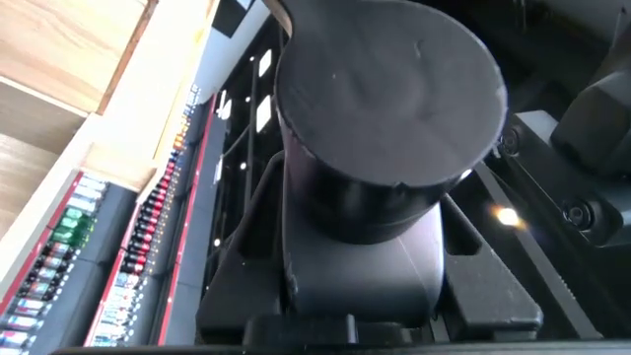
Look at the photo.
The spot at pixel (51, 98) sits 27.0 in from the camera.
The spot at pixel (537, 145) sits 9.1 in from the camera.
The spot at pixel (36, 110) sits 27.5 in from the camera.
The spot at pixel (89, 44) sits 24.9 in from the camera.
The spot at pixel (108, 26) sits 24.2 in from the camera.
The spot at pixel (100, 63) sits 26.0 in from the camera.
